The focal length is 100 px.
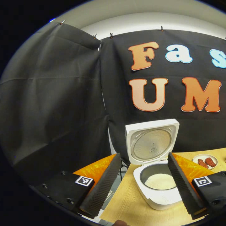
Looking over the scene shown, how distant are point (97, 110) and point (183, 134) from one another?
2.690 feet

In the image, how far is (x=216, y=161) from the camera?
32.3 cm

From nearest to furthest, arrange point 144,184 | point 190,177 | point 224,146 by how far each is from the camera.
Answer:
point 190,177 → point 144,184 → point 224,146

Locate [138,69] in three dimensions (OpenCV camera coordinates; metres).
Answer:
(0.198, -0.432, 0.780)

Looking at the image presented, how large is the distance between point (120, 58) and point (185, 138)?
1.05 meters

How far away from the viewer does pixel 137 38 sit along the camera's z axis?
71.4 centimetres

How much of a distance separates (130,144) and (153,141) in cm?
10.5

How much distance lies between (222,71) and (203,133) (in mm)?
682

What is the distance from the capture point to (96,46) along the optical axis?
2.764 feet

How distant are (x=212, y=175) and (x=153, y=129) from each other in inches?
13.07

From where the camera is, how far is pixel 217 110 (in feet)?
1.60

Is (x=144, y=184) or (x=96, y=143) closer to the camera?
(x=144, y=184)

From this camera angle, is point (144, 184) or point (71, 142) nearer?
point (144, 184)

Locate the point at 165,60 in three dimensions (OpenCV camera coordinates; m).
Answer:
(0.393, -0.504, 0.649)

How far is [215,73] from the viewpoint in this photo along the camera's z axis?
1.421ft

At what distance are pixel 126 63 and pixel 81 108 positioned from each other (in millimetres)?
593

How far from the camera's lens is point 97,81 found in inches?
36.43

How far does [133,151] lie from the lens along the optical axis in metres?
0.40

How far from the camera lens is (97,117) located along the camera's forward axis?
920 millimetres

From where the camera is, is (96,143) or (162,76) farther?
(96,143)

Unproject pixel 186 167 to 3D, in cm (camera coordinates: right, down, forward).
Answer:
(7.6, 7.3, 7.4)

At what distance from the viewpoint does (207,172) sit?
0.161ft

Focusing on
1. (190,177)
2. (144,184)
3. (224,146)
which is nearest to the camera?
(190,177)
